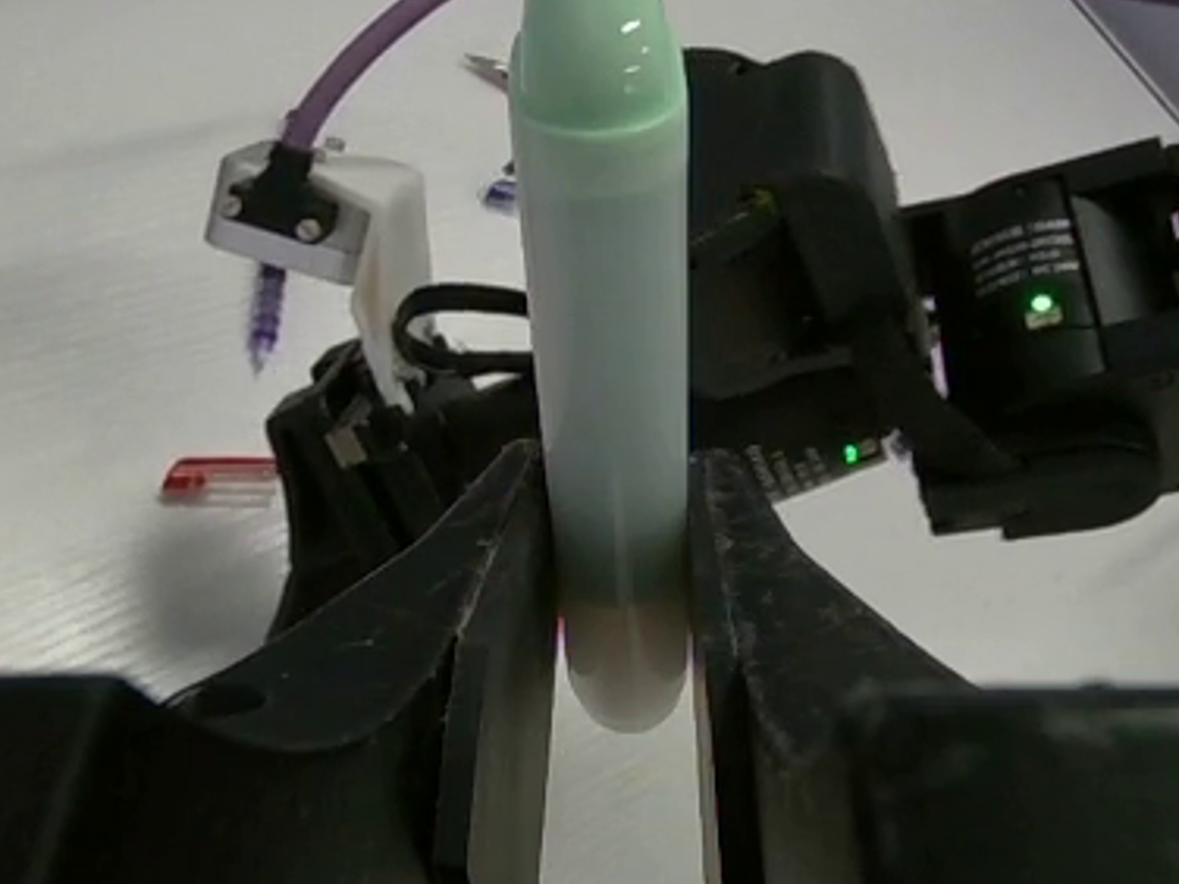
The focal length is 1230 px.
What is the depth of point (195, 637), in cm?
37.5
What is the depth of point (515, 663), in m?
0.082
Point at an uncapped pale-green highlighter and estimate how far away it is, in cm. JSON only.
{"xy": [606, 167], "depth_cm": 9.7}
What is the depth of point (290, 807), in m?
0.043
